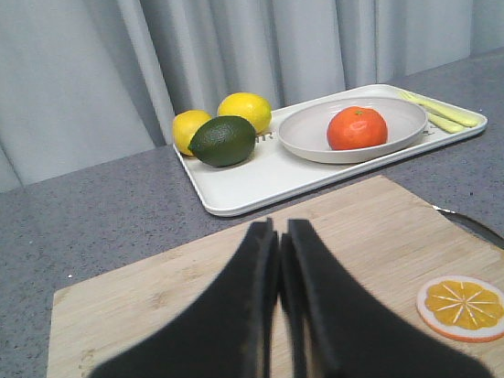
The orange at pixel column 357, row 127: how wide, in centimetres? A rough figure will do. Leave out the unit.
7
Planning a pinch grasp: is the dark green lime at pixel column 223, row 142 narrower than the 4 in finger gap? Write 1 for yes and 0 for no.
1
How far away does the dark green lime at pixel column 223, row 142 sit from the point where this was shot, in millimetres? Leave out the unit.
552
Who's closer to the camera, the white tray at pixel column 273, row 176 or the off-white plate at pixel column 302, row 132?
white tray
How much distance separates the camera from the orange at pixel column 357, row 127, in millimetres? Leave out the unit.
510
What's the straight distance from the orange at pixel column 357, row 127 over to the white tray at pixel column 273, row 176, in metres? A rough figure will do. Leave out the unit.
0.12
